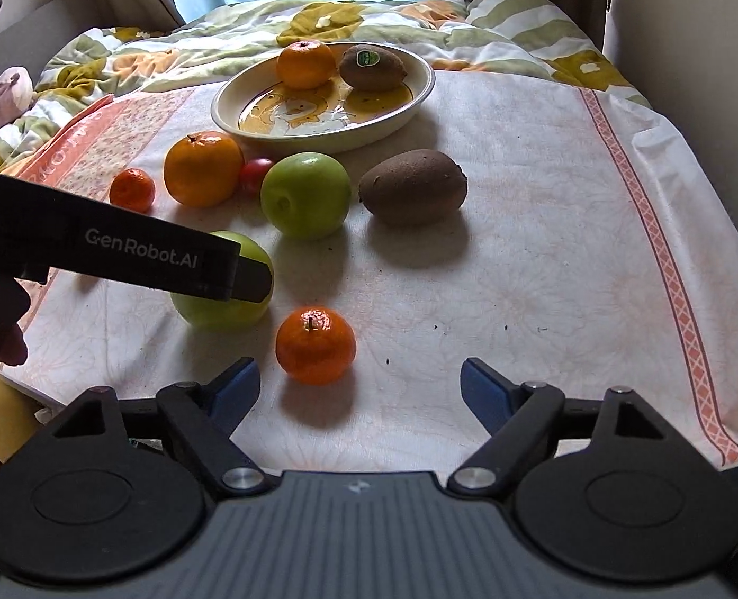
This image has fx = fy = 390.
Pixel (624, 227) to the kiwi near (373, 68), how far, in centimetres? Roughly is fine. Leave out the unit. 24
At what distance from the camera does the kiwi near (373, 68) appear, in centimetres? Roughly is fine. Leave out the unit. 30
So how far is pixel (144, 314) from pixel (99, 3), in centimetres? Roughly is fine. Leave out the unit. 181
depth check: pixel (99, 3) beyond pixel (624, 227)? True or false? True.
